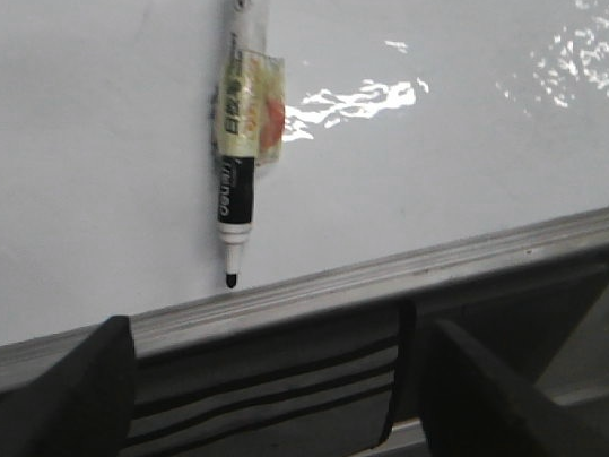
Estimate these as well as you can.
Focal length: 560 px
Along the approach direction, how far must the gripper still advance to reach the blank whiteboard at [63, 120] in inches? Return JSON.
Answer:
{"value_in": 5.2}
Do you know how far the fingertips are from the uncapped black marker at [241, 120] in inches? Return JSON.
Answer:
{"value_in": 4.7}
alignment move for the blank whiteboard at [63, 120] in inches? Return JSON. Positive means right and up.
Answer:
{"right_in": -3.4, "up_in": 0.8}
